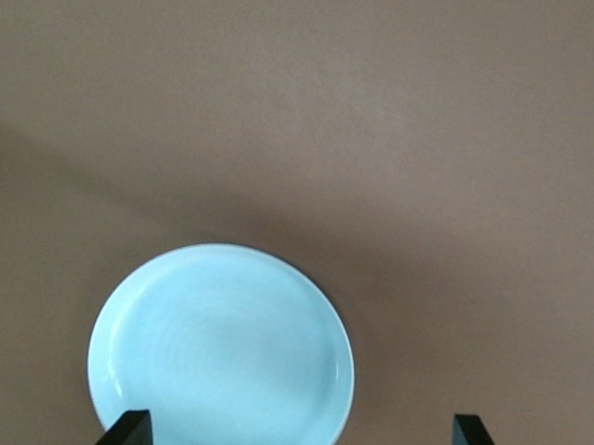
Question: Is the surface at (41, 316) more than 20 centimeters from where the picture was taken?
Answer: Yes.

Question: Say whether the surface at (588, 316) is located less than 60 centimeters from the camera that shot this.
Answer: Yes.

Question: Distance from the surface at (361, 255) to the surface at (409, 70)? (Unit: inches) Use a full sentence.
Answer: Taking depth into account, the surface at (409, 70) and the surface at (361, 255) are 5.0 inches apart.

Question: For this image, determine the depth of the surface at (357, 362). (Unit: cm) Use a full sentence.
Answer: The camera sees the surface at (357, 362) at a depth of 36.4 centimeters.

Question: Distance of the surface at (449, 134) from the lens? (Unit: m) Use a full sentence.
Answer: The surface at (449, 134) has a depth from the camera of 0.338 meters.

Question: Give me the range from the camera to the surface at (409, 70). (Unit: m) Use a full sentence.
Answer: The depth of the surface at (409, 70) is 0.335 meters.

